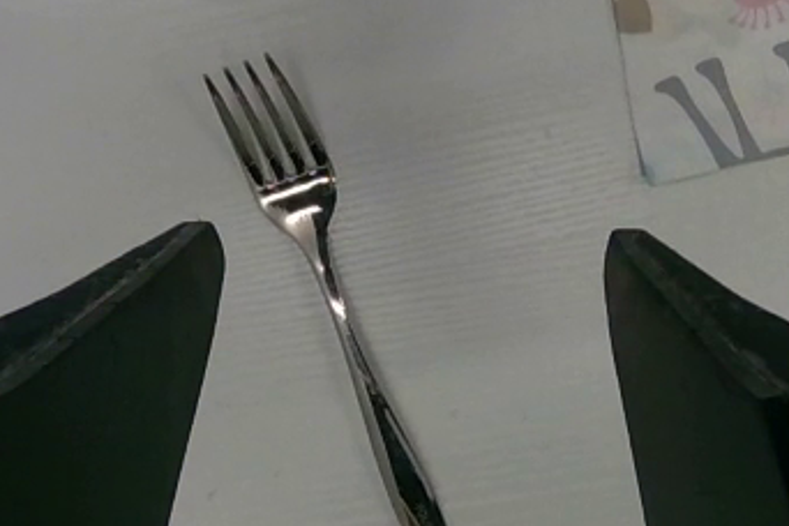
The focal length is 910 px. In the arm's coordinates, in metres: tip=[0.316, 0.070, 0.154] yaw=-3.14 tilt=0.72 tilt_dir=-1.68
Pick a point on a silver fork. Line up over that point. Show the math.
Silver fork: at (333, 298)
Where the gripper would land: (388, 122)
Error right in the image ≈ -0.018 m
Error up in the image ≈ -0.058 m
Image right, in the arm's axes = (cos(yaw), sin(yaw)) = (cos(-3.14), sin(-3.14)) = (-1.000, -0.002)
Image up, in the arm's axes = (-sin(yaw), cos(yaw)) = (0.002, -1.000)
Move = error right * image right + error up * image up = -0.018 * (-1.000, -0.002) + (-0.058) * (0.002, -1.000) = (0.018, 0.058) m
Target = tip + move = (0.316, 0.070) + (0.018, 0.058) = (0.334, 0.128) m
Distance to move = sqrt(0.018^2 + 0.058^2) = 0.061 m
Lined up already (within 0.02 m)? 0.061 >= 0.02, so no
